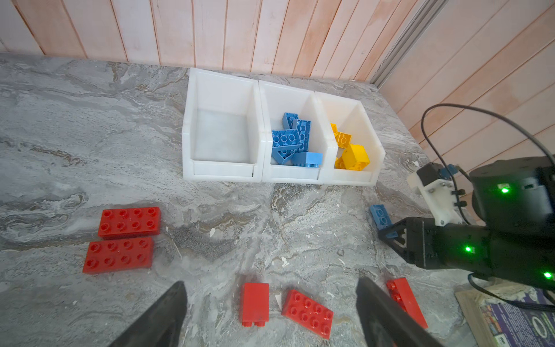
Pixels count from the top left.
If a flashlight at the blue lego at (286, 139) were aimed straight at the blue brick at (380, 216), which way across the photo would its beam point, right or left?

right

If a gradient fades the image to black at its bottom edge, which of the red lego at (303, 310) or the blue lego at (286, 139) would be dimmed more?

the red lego

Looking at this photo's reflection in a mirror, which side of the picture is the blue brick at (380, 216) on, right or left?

left

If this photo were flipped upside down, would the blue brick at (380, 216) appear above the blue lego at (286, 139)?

yes

